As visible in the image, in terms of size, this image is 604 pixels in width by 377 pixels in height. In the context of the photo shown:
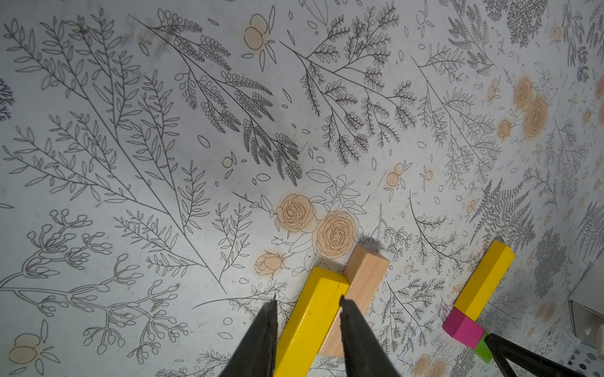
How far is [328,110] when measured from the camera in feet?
0.48

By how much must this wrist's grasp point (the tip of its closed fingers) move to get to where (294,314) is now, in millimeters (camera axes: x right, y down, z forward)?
(-9, 42, 73)

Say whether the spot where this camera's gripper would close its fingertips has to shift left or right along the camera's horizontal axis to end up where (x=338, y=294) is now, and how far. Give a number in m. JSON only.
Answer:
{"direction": "right", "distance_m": 0.026}

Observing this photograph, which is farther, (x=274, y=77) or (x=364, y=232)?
(x=364, y=232)

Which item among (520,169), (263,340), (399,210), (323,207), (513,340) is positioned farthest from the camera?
(513,340)

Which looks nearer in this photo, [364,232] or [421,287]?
[364,232]

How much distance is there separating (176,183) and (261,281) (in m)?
0.09

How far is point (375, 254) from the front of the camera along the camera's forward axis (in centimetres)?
18.0

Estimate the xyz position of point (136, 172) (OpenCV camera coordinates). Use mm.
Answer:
(-90, -8, 114)

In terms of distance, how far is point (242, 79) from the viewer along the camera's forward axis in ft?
0.40

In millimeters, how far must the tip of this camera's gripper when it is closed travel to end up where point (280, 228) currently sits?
64

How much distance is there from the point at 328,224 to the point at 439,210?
4.93 inches

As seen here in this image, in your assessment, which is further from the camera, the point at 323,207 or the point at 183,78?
the point at 323,207

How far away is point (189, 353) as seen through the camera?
0.484ft

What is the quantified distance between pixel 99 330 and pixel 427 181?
258mm

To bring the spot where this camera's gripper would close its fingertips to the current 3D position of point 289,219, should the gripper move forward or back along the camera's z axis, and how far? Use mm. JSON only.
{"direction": "forward", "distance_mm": 58}

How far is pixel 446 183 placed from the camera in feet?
0.68

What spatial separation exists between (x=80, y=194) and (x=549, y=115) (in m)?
0.43

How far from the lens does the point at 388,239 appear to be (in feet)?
0.64

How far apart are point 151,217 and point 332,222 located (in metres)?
0.12

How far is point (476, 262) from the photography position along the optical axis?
0.846 ft

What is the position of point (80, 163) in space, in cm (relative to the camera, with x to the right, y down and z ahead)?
(-11.1, -1.2, 10.5)

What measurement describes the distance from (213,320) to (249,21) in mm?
179

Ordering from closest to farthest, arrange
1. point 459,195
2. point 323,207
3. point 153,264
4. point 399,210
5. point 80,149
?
1. point 80,149
2. point 153,264
3. point 323,207
4. point 399,210
5. point 459,195

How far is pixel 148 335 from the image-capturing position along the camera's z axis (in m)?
0.14

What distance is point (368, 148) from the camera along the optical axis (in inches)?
6.49

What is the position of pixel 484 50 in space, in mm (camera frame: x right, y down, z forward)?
(158, -115, 186)
